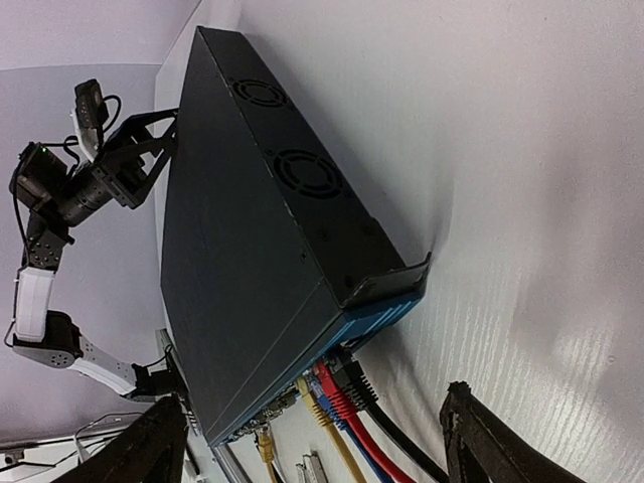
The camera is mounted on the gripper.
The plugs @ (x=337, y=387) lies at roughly 6 inches from the camera.
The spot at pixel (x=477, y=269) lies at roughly 5 inches from the camera.
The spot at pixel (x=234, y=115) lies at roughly 8 inches from the camera.
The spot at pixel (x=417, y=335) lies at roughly 6 inches from the camera.
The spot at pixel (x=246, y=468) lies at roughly 17 inches from the camera.
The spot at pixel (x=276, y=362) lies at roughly 7 inches from the camera.
